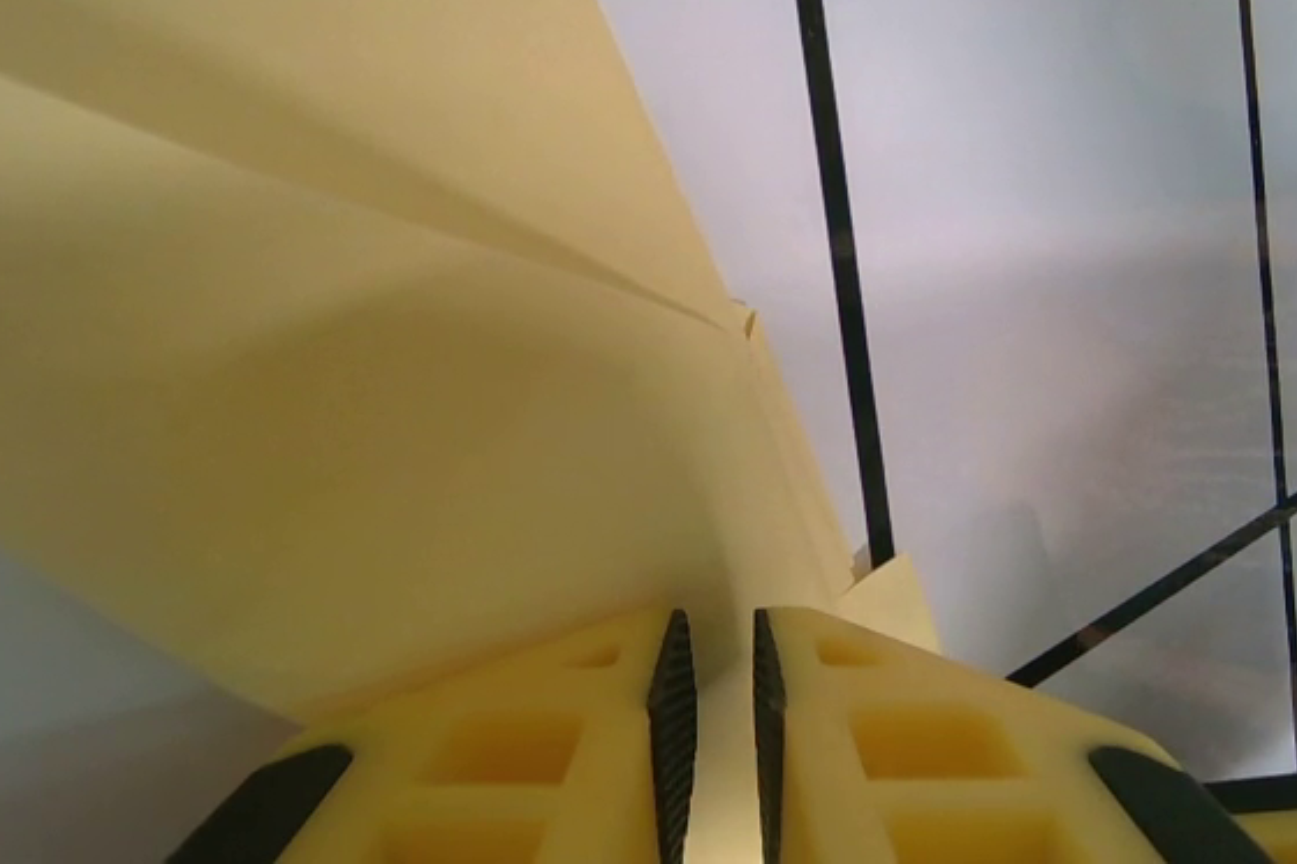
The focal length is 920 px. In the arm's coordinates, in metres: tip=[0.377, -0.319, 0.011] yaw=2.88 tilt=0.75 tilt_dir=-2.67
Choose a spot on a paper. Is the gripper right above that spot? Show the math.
Paper: at (316, 332)
Going straight down, the gripper lands at: (702, 639)
Error right in the picture ≈ -0.039 m
Error up in the picture ≈ 0.032 m
Picture right, in the arm's axes = (cos(yaw), sin(yaw)) = (cos(2.88), sin(2.88)) = (-0.966, 0.259)
Picture up, in the arm's axes = (-sin(yaw), cos(yaw)) = (-0.259, -0.966)
Move = error right × picture right + error up × picture up = -0.039 × (-0.966, 0.259) + 0.032 × (-0.259, -0.966) = (0.029, -0.041) m
Target = tip + move = (0.377, -0.319) + (0.029, -0.041) = (0.406, -0.360) m
Distance to move = √(0.029² + (-0.041)²) = 0.050 m
Lined up (within 0.02 m)? 0.050 ≥ 0.02, so no
